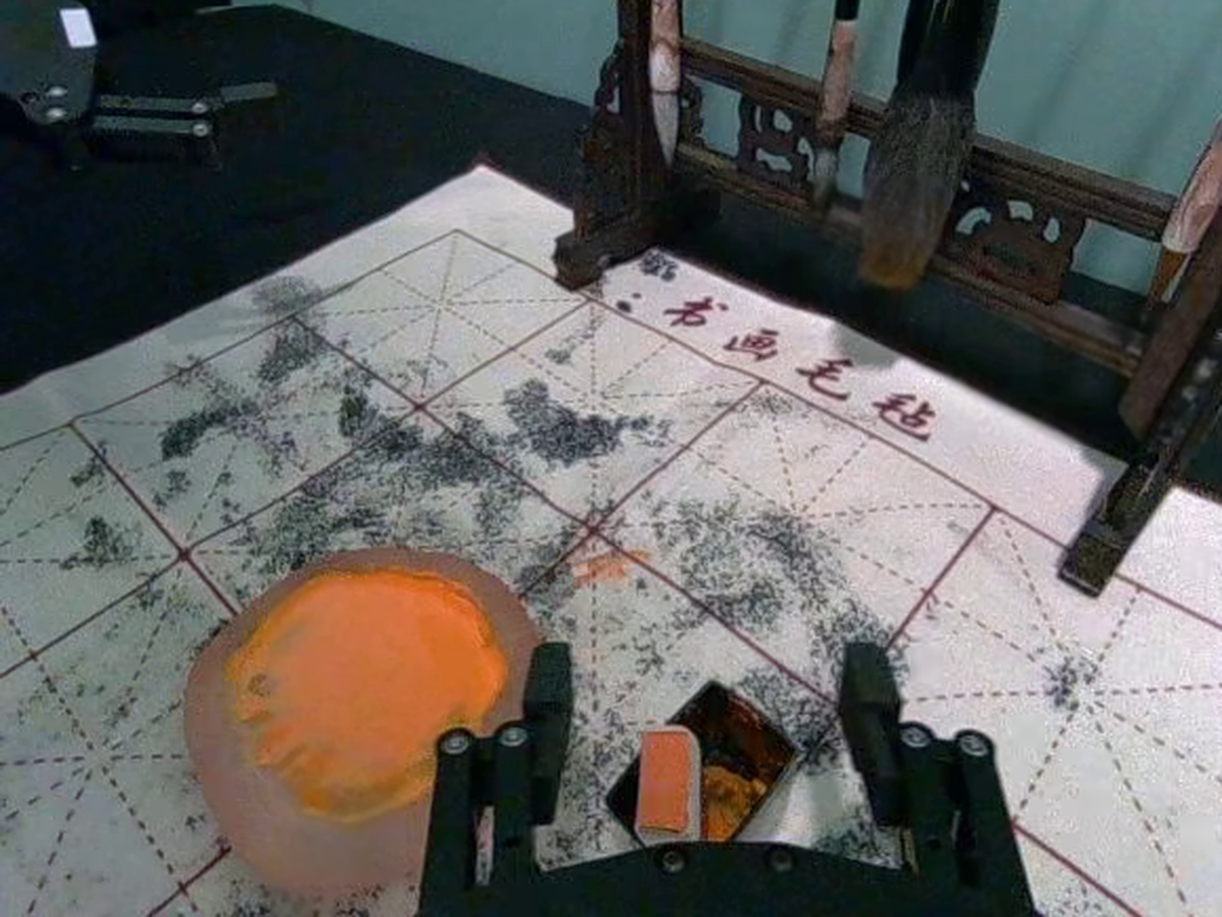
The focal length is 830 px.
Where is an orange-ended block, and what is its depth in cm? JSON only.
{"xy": [668, 783], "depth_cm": 15.2}
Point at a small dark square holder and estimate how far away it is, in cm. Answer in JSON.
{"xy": [753, 740], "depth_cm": 19.7}
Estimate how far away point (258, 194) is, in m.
0.468
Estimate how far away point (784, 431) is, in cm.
31.5
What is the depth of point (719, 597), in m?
0.263
